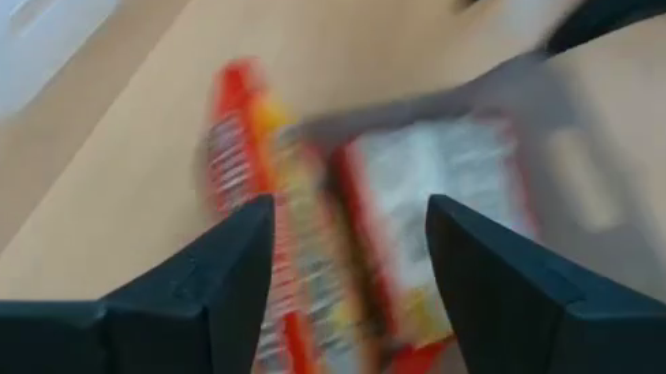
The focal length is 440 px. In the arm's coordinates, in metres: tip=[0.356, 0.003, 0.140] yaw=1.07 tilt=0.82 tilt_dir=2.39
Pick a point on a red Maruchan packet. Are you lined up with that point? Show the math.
Red Maruchan packet: pixel (448, 157)
Spot straight below the gripper: (260, 282)
Gap right in the picture ~ 0.100 m
Gap up in the picture ~ 0.067 m
Picture right, in the arm's axes = (cos(yaw), sin(yaw)) = (cos(1.07), sin(1.07)) = (0.480, 0.877)
Picture up, in the arm's axes = (-sin(yaw), cos(yaw)) = (-0.877, 0.480)
Move = gap right * picture right + gap up * picture up = 0.100 * (0.480, 0.877) + 0.067 * (-0.877, 0.480) = (-0.011, 0.120) m
Goal = tip + move = (0.356, 0.003) + (-0.011, 0.120) = (0.345, 0.123) m
Length of the move = sqrt((-0.011)**2 + 0.120**2) = 0.121 m
Lined up (within 0.02 m)? 0.121 >= 0.02, so no
